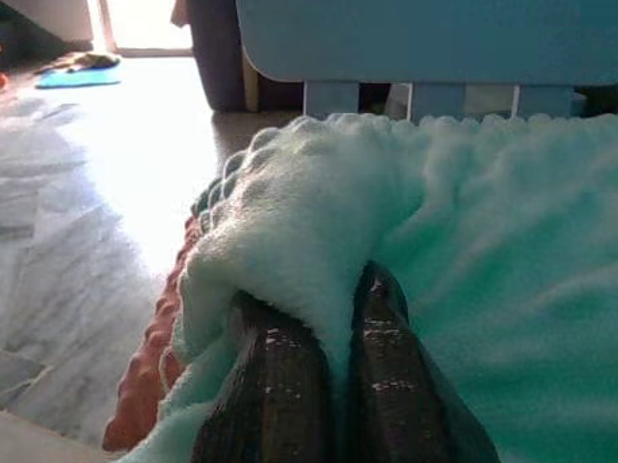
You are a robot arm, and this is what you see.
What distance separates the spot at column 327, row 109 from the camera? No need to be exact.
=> 0.49 metres.
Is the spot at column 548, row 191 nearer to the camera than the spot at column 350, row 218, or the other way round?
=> The spot at column 350, row 218.
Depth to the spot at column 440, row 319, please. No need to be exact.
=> 0.11 metres.
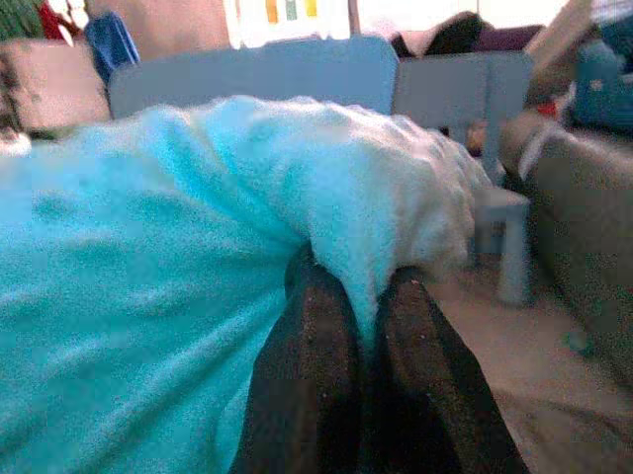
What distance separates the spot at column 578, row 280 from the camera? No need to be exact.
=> 0.82 metres.
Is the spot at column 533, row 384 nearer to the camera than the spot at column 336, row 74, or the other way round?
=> The spot at column 336, row 74.
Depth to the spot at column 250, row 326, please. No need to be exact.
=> 0.10 metres.
